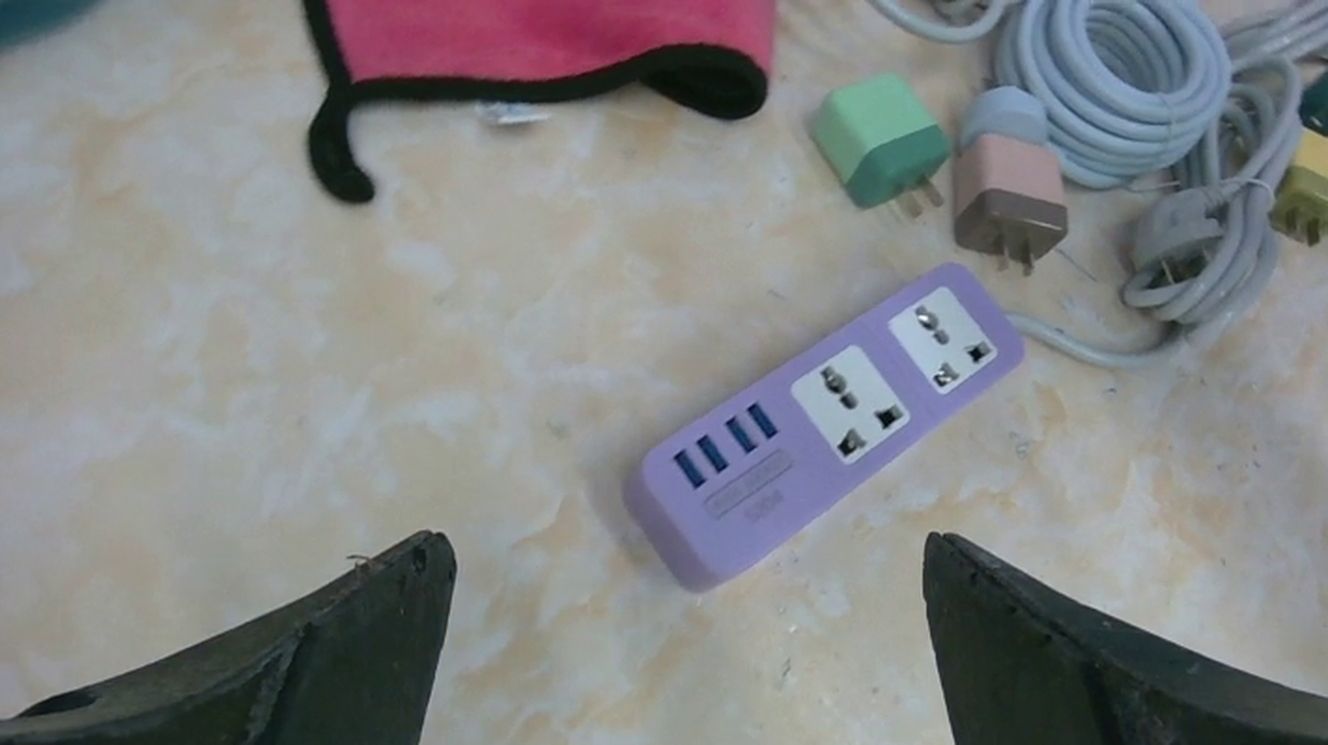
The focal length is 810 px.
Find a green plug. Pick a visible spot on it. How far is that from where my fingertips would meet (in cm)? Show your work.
Where the fingertips would meet: at (685, 553), depth: about 14.9 cm
Green plug: at (878, 135), depth: about 32.7 cm
Forward = object depth - fingertip depth = 32.7 - 14.9 = 17.8 cm
Right of the fingertips: about 7.9 cm
Down from the fingertips: about -14.7 cm
Straight-line distance = sqrt(forward^2 + right^2 + down^2) = sqrt(17.8^2 + 7.9^2 + (-14.7)^2) = 24.4 cm
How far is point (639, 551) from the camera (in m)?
0.28
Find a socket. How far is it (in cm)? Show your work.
Position in the image: (729, 486)
Edge pixels: (783, 367), (865, 481)
Span in pixels = sqrt((865 - 783)^2 + (481 - 367)^2) = 140 px
Real span: about 4.8 cm
Depth = focal length * real span / span in pixels = 810 * 4.8 / 140 = 27.8 cm
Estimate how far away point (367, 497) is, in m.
0.26
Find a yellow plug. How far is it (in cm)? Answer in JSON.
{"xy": [1317, 191], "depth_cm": 38.3}
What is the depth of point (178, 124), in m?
0.28
